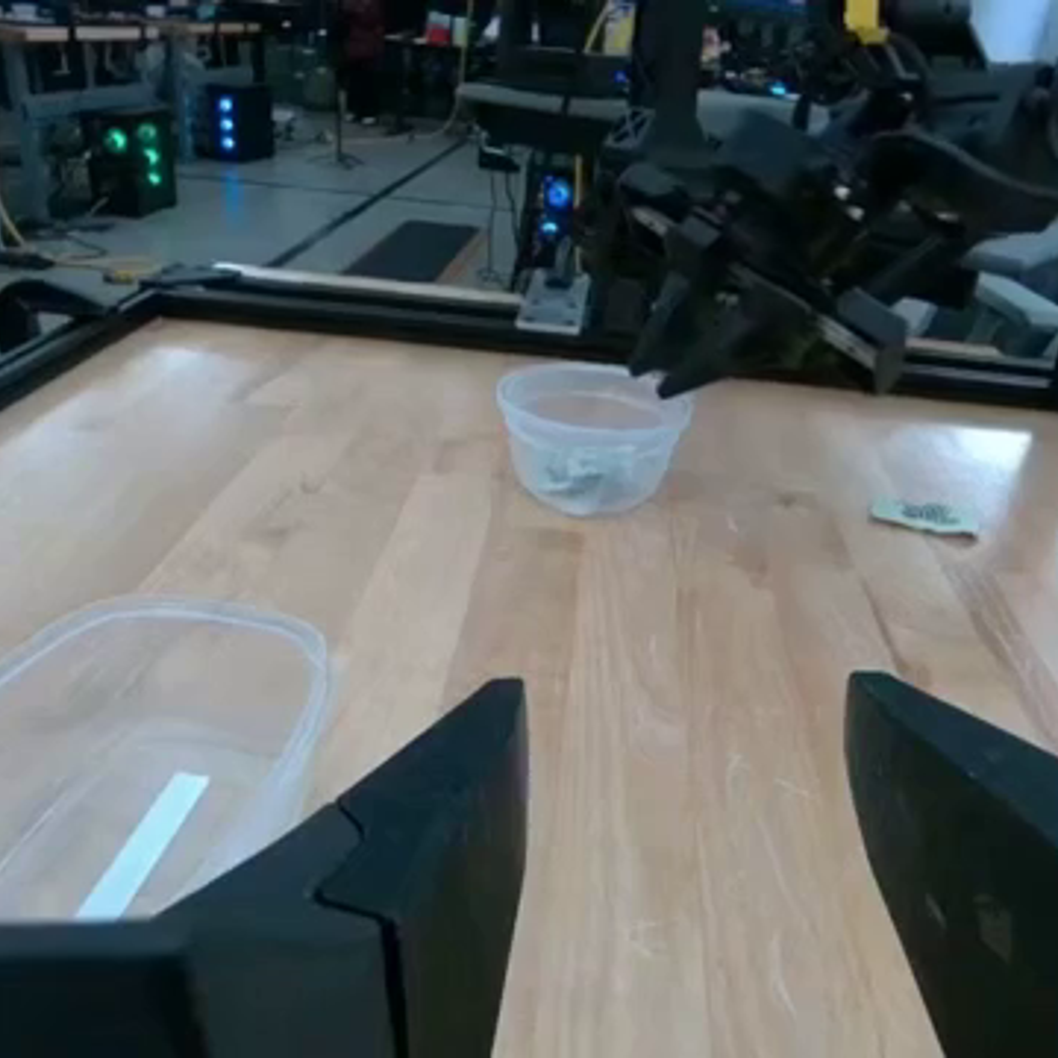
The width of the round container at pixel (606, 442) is 0.09 m.
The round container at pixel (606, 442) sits 0.49 m from the camera.
